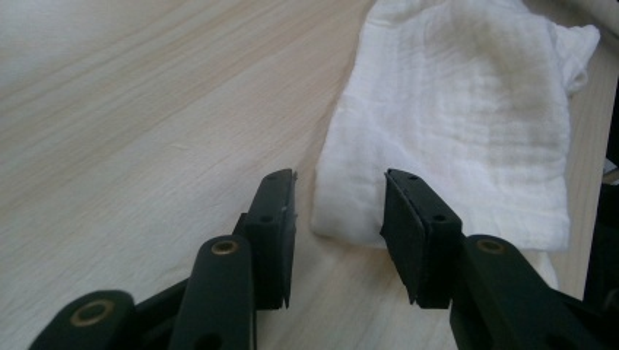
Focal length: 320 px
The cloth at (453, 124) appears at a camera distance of 15.0 centimetres.
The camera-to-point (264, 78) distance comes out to 14.4 centimetres.
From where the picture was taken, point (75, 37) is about 11.9 centimetres away.
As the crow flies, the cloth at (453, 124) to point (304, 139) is 7.2 centimetres.
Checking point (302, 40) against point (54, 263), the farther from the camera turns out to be point (302, 40).
